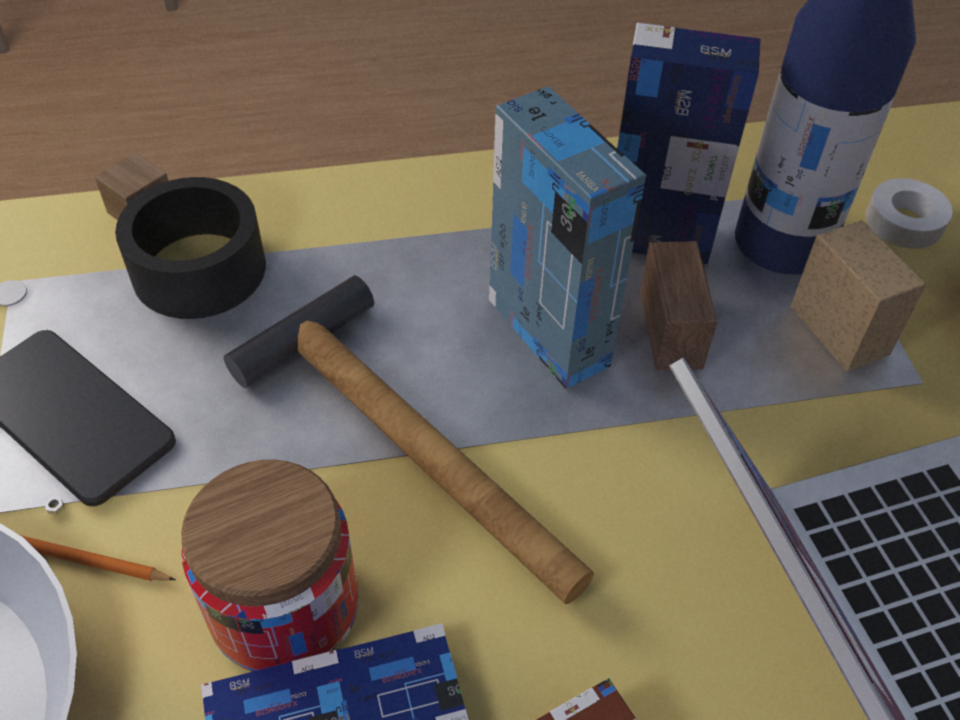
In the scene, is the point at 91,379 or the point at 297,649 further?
the point at 91,379

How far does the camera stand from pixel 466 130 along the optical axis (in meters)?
2.115

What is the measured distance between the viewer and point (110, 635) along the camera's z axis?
588mm

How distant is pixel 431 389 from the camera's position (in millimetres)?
703

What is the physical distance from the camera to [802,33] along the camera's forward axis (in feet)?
2.135

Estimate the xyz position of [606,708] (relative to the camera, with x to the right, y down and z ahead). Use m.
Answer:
(0.065, 0.179, 0.527)

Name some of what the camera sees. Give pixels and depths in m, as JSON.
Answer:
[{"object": "box", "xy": [685, 128], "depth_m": 0.692}, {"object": "nut", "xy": [53, 502], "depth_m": 0.639}]

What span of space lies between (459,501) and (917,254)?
423 mm

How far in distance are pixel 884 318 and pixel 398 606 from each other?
36.8 centimetres

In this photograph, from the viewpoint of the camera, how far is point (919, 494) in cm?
64.2

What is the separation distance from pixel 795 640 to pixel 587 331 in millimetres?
225

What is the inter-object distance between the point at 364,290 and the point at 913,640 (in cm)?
41.4

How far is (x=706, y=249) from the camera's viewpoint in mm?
771

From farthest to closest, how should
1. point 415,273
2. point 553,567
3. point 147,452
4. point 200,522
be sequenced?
1. point 415,273
2. point 147,452
3. point 553,567
4. point 200,522

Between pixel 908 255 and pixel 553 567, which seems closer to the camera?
pixel 553 567

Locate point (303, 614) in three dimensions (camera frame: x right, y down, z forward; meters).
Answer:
(-0.090, 0.130, 0.525)

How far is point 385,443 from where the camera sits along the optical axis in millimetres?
674

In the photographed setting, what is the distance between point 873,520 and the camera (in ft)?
2.067
